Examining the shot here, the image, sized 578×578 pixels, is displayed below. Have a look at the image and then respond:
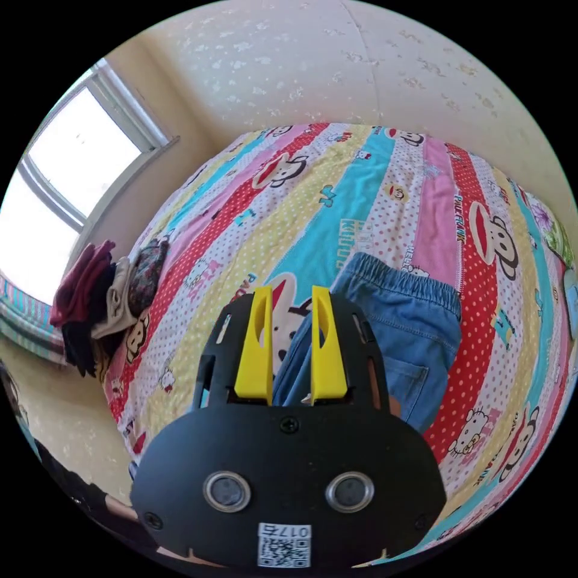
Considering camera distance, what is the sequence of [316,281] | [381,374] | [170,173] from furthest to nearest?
[170,173]
[316,281]
[381,374]

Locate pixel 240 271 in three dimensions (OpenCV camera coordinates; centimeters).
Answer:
(-9.1, -4.5, 31.0)

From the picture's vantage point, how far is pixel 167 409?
251 mm

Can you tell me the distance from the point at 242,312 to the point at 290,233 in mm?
259

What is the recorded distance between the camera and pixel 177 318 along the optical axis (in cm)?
32.4

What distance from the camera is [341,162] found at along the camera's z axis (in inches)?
14.44

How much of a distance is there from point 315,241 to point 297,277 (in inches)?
3.10

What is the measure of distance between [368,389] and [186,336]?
341 mm

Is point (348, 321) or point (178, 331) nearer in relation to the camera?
point (348, 321)

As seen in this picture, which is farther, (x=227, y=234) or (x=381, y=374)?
(x=227, y=234)

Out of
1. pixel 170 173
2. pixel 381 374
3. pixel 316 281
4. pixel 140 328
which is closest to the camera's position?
pixel 381 374

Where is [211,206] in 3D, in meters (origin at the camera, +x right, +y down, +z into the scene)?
(-0.252, -0.290, 0.471)

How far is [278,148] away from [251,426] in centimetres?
76.7

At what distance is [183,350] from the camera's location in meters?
0.289

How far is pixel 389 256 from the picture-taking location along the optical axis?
25.3cm

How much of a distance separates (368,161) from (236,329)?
0.524 m

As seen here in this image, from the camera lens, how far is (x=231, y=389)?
0.198 ft

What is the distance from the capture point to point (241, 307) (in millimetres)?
95

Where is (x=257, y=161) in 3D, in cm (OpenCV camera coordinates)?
(-11.3, -49.3, 50.3)

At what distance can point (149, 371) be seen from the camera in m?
0.299

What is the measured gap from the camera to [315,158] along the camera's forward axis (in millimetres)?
404

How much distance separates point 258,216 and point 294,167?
0.705 feet

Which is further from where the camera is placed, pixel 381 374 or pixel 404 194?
pixel 404 194
